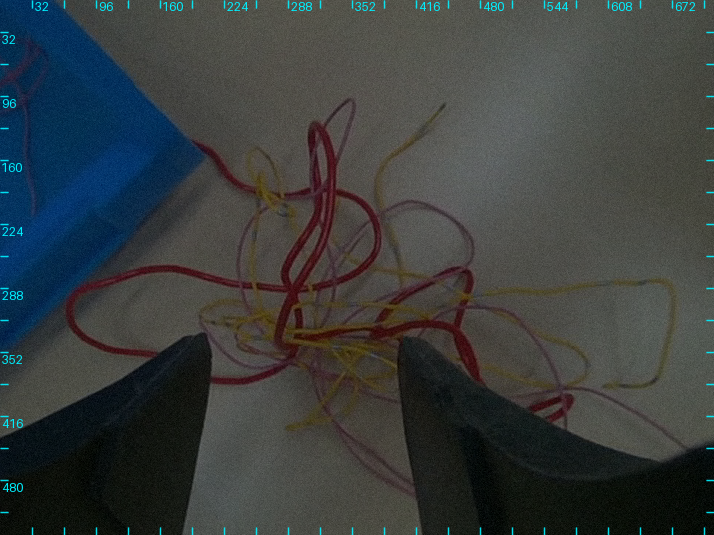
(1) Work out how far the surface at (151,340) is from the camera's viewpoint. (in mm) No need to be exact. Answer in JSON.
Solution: {"estimate_mm": 242}
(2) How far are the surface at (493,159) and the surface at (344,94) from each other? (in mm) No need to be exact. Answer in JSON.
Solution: {"estimate_mm": 70}
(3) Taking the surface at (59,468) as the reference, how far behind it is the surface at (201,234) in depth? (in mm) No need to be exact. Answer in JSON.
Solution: {"estimate_mm": 181}
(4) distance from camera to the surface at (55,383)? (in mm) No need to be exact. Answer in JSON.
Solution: {"estimate_mm": 241}
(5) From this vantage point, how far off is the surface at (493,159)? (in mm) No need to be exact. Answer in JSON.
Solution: {"estimate_mm": 244}
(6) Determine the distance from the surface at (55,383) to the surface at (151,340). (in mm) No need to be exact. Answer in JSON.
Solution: {"estimate_mm": 47}
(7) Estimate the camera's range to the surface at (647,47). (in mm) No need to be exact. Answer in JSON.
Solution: {"estimate_mm": 247}
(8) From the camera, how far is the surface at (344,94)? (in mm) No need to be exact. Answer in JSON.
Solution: {"estimate_mm": 252}
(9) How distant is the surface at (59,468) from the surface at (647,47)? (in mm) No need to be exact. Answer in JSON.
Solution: {"estimate_mm": 266}
